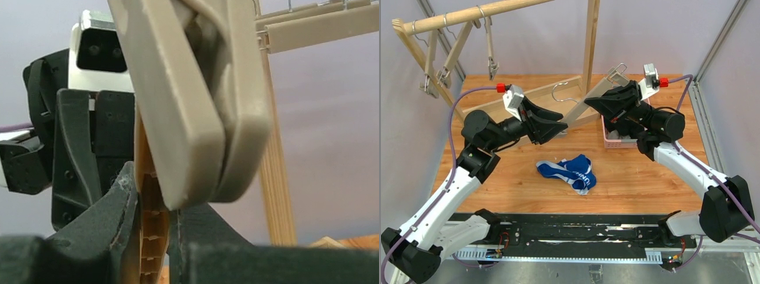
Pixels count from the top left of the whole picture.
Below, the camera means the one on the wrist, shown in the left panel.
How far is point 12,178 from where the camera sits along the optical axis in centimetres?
40.0

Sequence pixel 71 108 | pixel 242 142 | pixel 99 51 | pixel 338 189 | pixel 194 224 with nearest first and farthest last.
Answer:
1. pixel 242 142
2. pixel 194 224
3. pixel 71 108
4. pixel 99 51
5. pixel 338 189

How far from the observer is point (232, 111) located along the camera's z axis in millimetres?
62

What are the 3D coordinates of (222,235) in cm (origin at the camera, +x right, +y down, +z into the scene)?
(0.7, 2.0, 8.1)

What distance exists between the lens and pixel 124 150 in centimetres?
28.9

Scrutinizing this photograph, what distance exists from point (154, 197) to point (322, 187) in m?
0.792

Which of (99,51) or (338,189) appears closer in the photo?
(99,51)

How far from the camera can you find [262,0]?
2.341ft

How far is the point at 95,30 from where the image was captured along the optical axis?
0.879 ft

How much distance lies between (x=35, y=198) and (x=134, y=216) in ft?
2.666

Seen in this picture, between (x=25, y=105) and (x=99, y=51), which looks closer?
(x=99, y=51)

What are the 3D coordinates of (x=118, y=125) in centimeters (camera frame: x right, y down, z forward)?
(-5.4, -1.2, 28.6)

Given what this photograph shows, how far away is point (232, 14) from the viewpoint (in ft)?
0.232

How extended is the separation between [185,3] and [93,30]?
21.2cm

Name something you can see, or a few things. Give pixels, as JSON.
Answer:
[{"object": "end clip", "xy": [202, 71]}]

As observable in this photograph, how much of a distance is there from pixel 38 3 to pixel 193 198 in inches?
29.29

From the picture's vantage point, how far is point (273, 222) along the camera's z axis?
26.30 inches

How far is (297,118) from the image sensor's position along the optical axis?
31.18 inches
